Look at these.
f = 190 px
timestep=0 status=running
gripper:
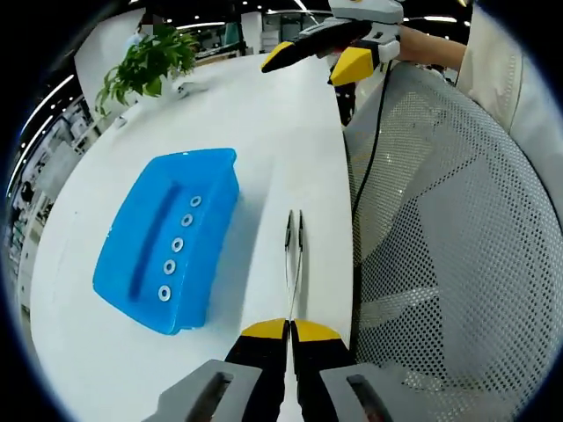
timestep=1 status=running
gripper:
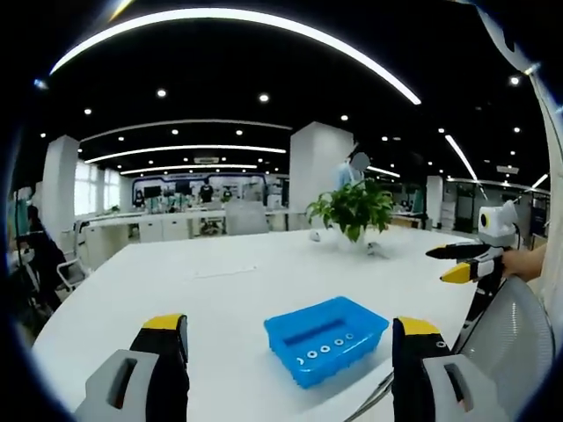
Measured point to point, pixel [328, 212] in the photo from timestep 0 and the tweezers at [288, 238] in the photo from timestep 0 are five centimetres apart.
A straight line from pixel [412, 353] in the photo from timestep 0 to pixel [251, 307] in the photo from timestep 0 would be fourteen centimetres long.
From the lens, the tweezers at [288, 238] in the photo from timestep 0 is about seventeen centimetres away.
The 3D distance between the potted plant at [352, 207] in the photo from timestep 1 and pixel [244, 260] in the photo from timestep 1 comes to forty-seven centimetres.
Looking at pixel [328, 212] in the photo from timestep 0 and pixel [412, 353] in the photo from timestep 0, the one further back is pixel [328, 212] in the photo from timestep 0.
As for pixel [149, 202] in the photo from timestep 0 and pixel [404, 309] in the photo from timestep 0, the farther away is pixel [149, 202] in the photo from timestep 0.
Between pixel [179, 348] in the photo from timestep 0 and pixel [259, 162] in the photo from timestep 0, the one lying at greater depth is pixel [259, 162] in the photo from timestep 0.
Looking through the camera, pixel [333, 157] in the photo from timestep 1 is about three hundred eleven centimetres away.
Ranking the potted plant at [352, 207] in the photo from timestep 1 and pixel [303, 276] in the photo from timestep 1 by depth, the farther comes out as the potted plant at [352, 207] in the photo from timestep 1.
